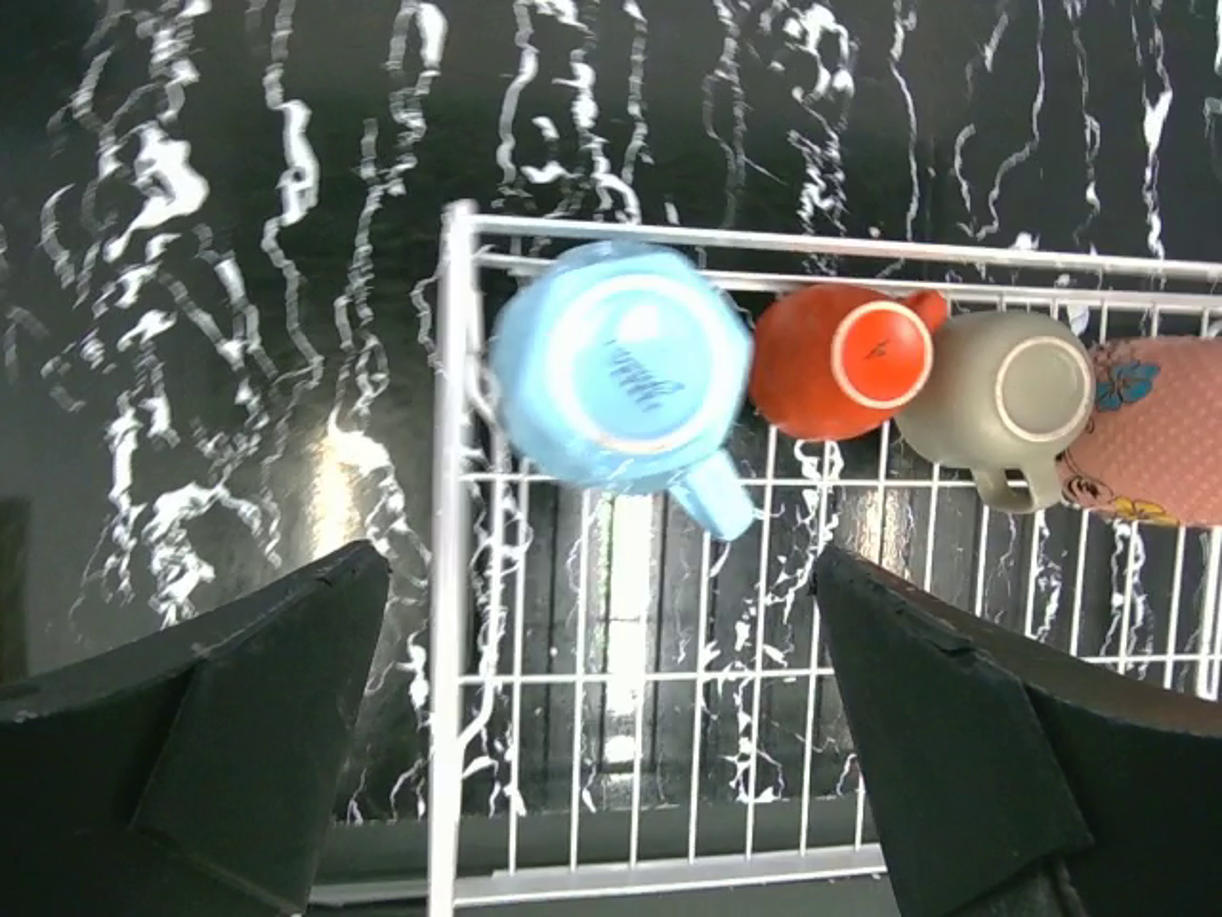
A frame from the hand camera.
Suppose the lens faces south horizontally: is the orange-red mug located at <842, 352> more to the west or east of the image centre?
west
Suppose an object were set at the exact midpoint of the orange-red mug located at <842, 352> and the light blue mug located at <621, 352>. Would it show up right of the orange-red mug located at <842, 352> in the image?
no
